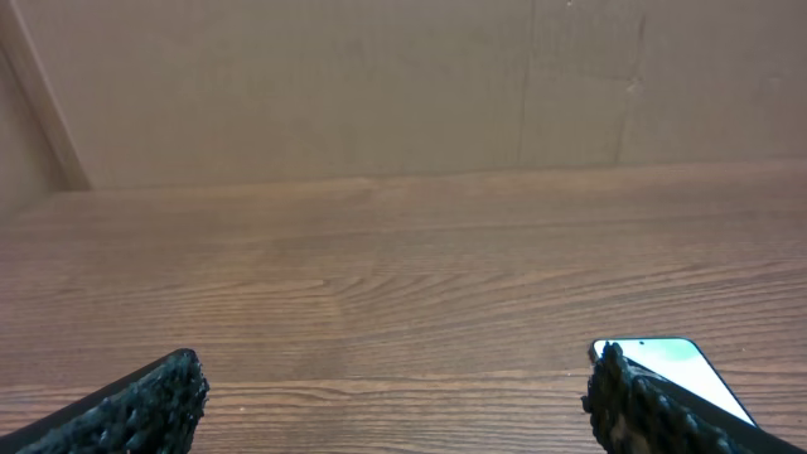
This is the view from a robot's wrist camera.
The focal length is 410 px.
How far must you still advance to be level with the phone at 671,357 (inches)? 5.9
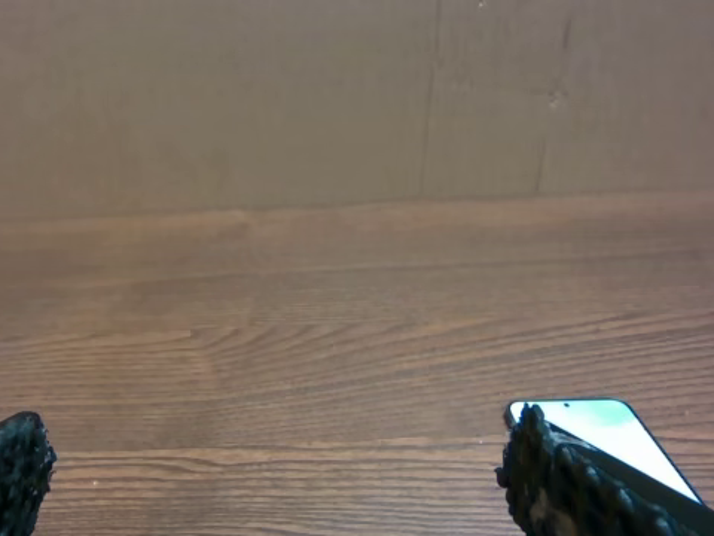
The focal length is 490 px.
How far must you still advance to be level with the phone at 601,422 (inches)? 5.9
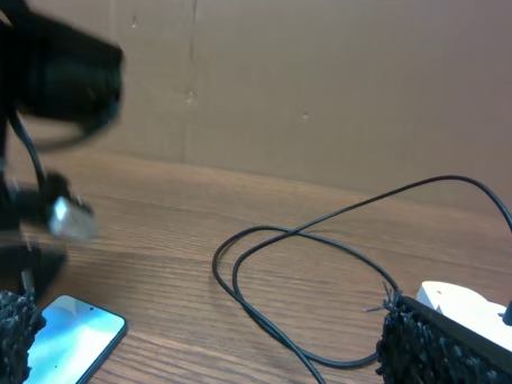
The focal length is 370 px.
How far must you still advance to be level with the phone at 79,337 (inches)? 5.5
